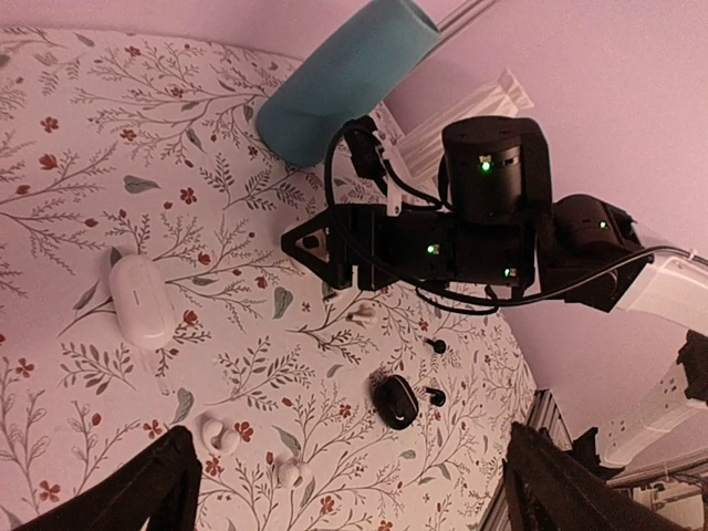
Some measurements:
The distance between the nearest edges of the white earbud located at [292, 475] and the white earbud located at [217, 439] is 1.6 inches.
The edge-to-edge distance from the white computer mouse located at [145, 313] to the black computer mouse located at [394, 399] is 7.9 inches.
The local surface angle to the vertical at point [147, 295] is 88°.
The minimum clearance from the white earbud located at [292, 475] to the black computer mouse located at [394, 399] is 3.8 inches.
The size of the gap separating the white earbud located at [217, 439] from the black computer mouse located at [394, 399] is 6.0 inches.
